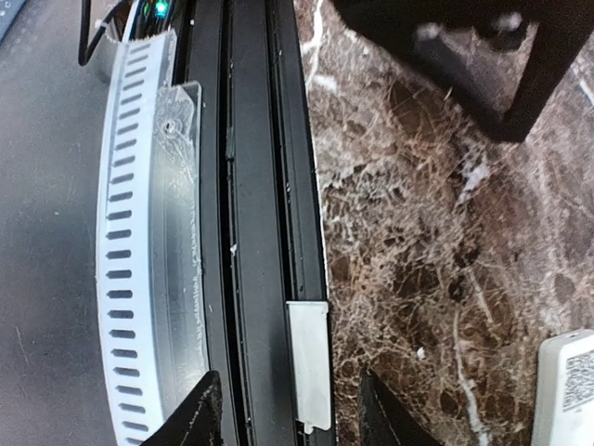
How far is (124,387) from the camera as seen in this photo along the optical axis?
0.144 metres

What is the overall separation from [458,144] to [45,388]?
29.2 cm

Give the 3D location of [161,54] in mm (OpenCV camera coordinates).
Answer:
(-84, -112, 178)

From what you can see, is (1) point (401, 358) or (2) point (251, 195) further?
(2) point (251, 195)

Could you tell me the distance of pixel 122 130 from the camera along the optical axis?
0.171m

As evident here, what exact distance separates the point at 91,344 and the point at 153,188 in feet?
0.322

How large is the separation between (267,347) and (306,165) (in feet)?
0.290

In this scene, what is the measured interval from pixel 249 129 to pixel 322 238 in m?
0.068

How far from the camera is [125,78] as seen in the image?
7.07 inches

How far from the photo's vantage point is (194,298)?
0.477 feet

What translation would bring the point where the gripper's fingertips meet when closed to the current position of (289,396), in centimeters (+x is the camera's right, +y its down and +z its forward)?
(0.0, 2.9, 4.2)

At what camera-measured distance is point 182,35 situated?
183mm

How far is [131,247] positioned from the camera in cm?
15.6

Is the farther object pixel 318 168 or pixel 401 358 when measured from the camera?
pixel 318 168

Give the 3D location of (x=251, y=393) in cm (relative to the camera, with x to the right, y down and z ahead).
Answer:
(-1.8, 8.1, 13.8)

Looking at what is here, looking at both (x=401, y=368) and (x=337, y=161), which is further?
(x=337, y=161)

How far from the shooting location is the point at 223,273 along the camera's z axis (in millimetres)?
150

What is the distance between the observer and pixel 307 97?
16.0 cm

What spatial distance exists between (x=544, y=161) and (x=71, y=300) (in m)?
0.285

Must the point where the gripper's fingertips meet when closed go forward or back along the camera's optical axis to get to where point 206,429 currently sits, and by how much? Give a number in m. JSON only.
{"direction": "back", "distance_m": 0.020}

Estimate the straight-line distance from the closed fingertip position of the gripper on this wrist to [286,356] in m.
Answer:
0.046

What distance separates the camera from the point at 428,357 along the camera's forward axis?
12.9cm

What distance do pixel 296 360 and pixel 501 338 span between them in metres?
0.101

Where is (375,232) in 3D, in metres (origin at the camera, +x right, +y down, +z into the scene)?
(0.040, 0.004, 0.143)

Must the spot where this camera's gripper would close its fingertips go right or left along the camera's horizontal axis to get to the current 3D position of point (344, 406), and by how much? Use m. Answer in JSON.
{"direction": "right", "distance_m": 0.026}
